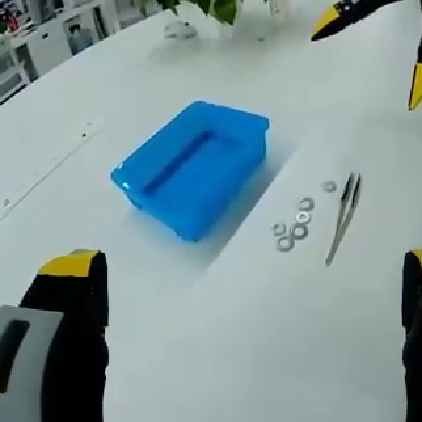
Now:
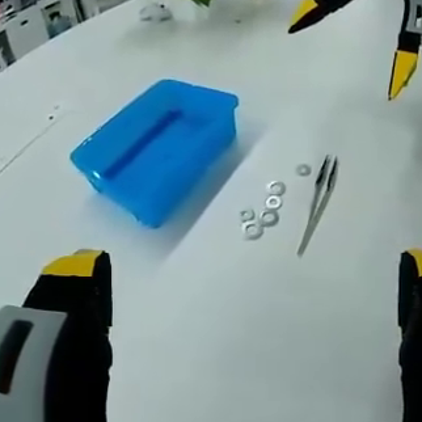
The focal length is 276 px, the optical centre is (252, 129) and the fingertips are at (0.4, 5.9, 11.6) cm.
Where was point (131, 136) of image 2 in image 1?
[168, 156]
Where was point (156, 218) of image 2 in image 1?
[195, 232]
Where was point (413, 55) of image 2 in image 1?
out of view
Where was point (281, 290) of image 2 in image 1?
[310, 297]
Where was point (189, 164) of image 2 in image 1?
[224, 182]
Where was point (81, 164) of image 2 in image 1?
[121, 182]
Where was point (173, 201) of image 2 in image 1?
[211, 217]
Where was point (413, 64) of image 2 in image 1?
out of view
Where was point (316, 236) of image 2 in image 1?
[341, 248]
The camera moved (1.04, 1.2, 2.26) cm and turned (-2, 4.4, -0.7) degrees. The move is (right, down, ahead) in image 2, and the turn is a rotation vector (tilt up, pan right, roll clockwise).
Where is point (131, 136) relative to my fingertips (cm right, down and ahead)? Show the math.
Same point in image 1: (168, 156)
Lens distortion: too large to triangulate
Estimated depth ~ 31.9 cm
Right of the camera ~ -14.9 cm
Down from the camera ~ 0.9 cm
From the fingertips = (right, down, depth) - fingertips = (-14.9, 0.9, 31.9) - (0.4, 5.9, 11.6) = (-15.3, -5.0, 20.3) cm
Between the fingers? no
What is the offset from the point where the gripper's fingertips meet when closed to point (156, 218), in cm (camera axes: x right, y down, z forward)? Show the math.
Same point in image 1: (195, 232)
Lens distortion: too large to triangulate
Estimated depth ~ 23.3 cm
Right of the camera ~ -8.8 cm
Down from the camera ~ 8.1 cm
From the fingertips = (right, down, depth) - fingertips = (-8.8, 8.1, 23.3) - (0.4, 5.9, 11.6) = (-9.2, 2.2, 11.7) cm
Between the fingers? no
